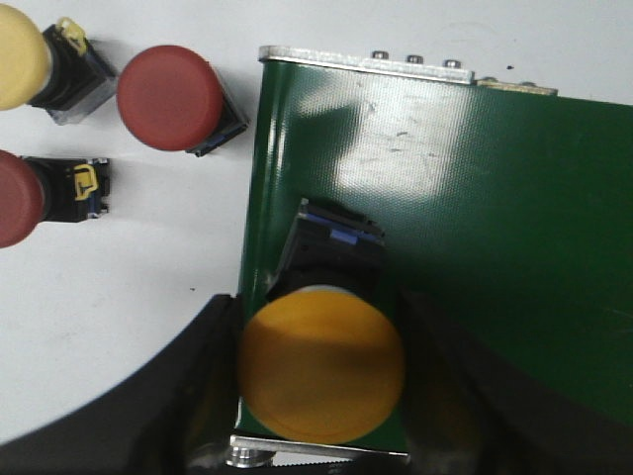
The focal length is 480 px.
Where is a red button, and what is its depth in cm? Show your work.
Pixel: (170, 89)
Opposite edges: (117, 97), (222, 97)
Apparent size = 222 - 117 = 105 px
Real size ≈ 3.8 cm
Depth = focal length × real size / apparent size = 480 × 3.8 / 105 = 17.4 cm
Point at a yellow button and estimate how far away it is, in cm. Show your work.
Pixel: (321, 358)
Opposite edges: (238, 367), (404, 367)
Apparent size = 404 - 238 = 166 px
Real size ≈ 3.9 cm
Depth = focal length × real size / apparent size = 480 × 3.9 / 166 = 11.3 cm
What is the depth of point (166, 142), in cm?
18.1
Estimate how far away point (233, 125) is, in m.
0.22
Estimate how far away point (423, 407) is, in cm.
10.3
